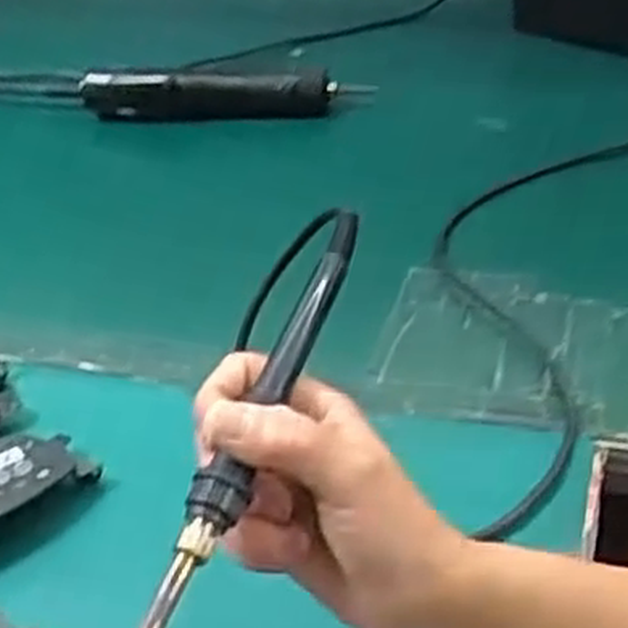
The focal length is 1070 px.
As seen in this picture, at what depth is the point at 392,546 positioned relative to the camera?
15.00 inches

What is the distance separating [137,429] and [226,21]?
1.870 ft

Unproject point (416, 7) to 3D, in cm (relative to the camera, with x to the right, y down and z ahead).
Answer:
(9.1, -27.4, 94.0)

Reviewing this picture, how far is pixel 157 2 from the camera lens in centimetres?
104.8

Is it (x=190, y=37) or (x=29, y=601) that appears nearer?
(x=29, y=601)

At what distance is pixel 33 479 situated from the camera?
53.6 centimetres

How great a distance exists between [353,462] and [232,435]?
4.3 centimetres

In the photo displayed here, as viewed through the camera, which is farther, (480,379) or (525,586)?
(480,379)

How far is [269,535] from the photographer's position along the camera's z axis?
1.290 ft

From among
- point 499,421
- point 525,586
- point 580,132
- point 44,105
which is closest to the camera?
point 525,586

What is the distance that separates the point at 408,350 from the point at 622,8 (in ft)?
1.25

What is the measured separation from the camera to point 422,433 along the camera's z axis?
555 millimetres

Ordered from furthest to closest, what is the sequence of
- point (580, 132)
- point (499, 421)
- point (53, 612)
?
1. point (580, 132)
2. point (499, 421)
3. point (53, 612)

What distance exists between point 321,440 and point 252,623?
125mm

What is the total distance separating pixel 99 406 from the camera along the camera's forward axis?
23.39 inches

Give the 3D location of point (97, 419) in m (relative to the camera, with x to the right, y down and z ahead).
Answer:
(-0.117, 0.057, 0.587)

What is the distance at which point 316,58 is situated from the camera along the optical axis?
2.982ft

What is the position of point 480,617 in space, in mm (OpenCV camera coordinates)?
(61, 110, 395)

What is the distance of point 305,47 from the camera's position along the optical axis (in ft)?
2.99

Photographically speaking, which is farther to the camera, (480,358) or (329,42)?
(329,42)

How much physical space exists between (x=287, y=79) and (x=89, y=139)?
203mm

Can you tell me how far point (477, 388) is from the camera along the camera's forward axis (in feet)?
1.91

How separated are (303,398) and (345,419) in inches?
0.69
